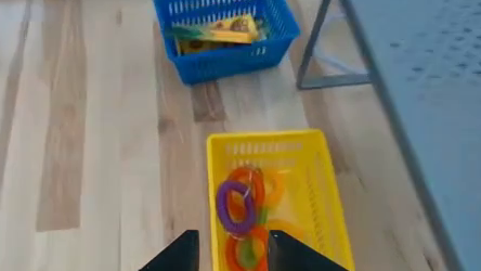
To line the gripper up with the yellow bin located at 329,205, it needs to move 0.105 metres to the right.
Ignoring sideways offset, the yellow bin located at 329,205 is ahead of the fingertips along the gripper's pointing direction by 0.194 metres.
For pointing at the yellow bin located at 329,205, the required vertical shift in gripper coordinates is down.
